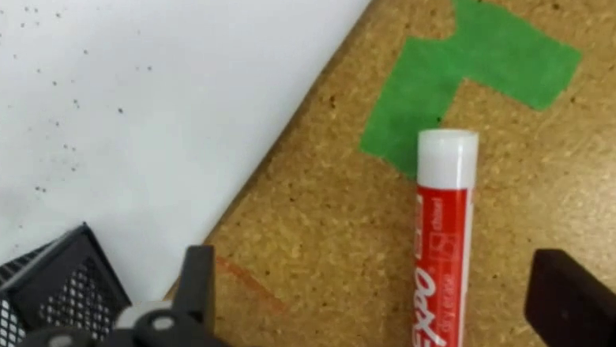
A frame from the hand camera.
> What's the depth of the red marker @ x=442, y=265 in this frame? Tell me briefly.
The distance from the camera to the red marker @ x=442, y=265 is 18.4cm.
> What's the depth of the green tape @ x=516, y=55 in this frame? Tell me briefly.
The distance from the camera to the green tape @ x=516, y=55 is 18.8cm.
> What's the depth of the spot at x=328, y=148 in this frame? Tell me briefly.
The distance from the camera to the spot at x=328, y=148 is 19.1cm.
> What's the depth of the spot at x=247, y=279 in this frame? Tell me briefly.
The distance from the camera to the spot at x=247, y=279 is 19.9cm.
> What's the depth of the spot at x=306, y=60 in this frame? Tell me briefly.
The distance from the camera to the spot at x=306, y=60 is 18.3cm.
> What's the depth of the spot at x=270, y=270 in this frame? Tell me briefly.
The distance from the camera to the spot at x=270, y=270 is 19.9cm.
